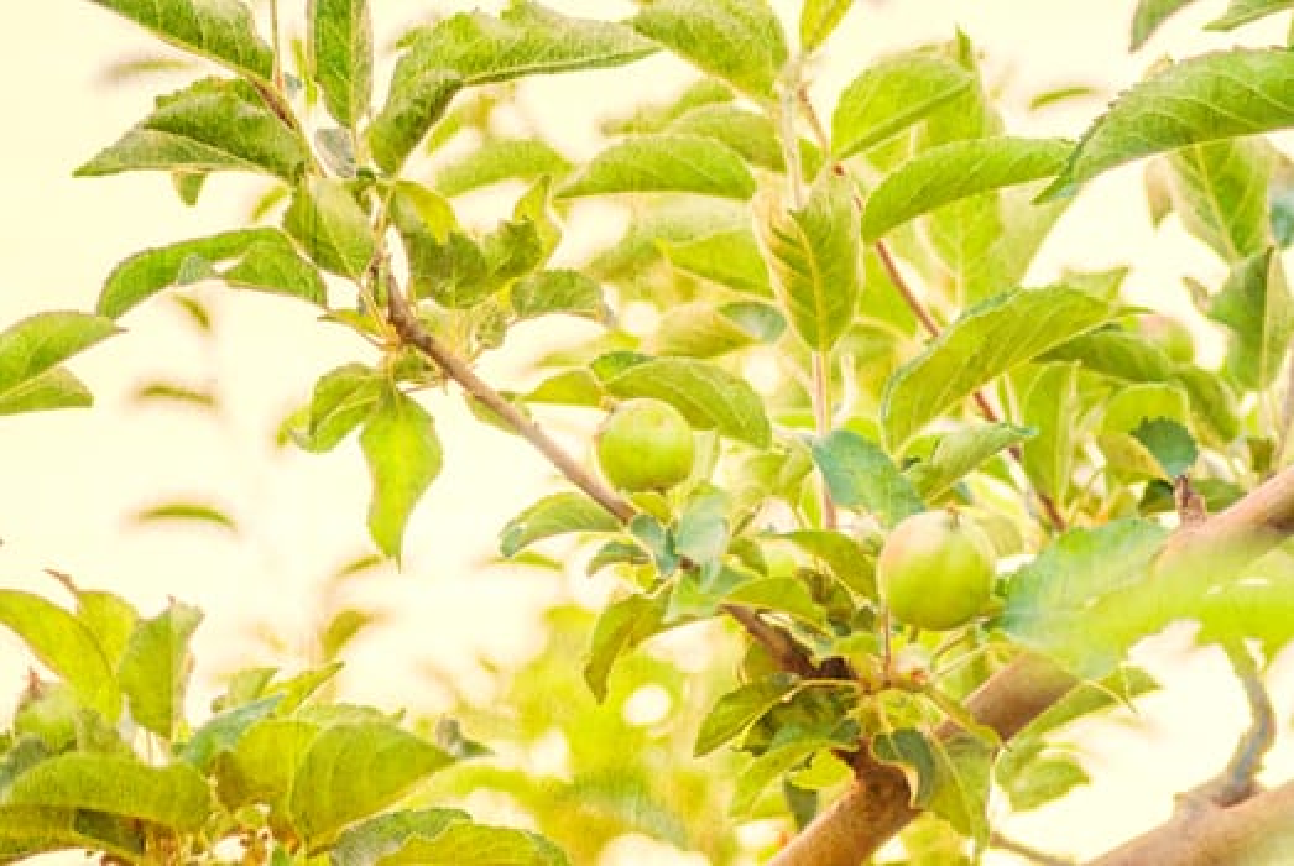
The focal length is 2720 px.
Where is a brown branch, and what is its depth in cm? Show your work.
Position in the image: (570, 468)
Opposite edges: (392, 310), (817, 671)
Size in the image = √((817 − 392)² + (671 − 310)²) = 558 px
Physical size ≈ 18.6 cm
Depth = focal length × physical size ÷ size in the image = 2720 × 18.6 ÷ 558 = 90.7 cm
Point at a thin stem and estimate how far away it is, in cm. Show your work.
Position in the image: (978, 394)
Opposite edges: (877, 243), (1065, 528)
Size in the image = √((1065 − 877)² + (528 − 243)²) = 341 px
Physical size ≈ 14.7 cm
Depth = focal length × physical size ÷ size in the image = 2720 × 14.7 ÷ 341 = 117.3 cm
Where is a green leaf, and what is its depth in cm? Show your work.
Position in the image: (983, 352)
Opposite edges: (882, 414), (1084, 293)
Size in the image = √((1084 − 882)² + (414 − 293)²) = 235 px
Physical size ≈ 8.2 cm
Depth = focal length × physical size ÷ size in the image = 2720 × 8.2 ÷ 235 = 94.9 cm
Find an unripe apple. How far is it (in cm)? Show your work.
Position in the image: (936, 570)
Opposite edges: (909, 624), (961, 518)
Size in the image = √((961 − 909)² + (624 − 518)²) = 118 px
Physical size ≈ 3.7 cm
Depth = focal length × physical size ÷ size in the image = 2720 × 3.7 ÷ 118 = 85.3 cm
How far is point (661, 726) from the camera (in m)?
1.260
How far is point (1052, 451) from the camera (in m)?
1.147
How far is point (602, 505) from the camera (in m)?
0.926
